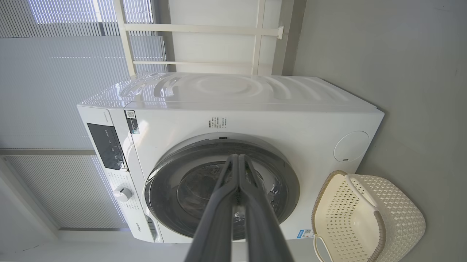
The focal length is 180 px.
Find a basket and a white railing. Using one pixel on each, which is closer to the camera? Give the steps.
Basket: pixel (369, 220), depth: about 54.5 cm
White railing: pixel (257, 31), depth: about 108.4 cm
Compare the depths: 54.5 < 108.4
Answer: basket
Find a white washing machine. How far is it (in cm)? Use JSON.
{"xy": [169, 121], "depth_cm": 43.5}
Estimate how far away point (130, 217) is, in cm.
61.0
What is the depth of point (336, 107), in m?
0.475
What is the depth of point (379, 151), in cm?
50.4
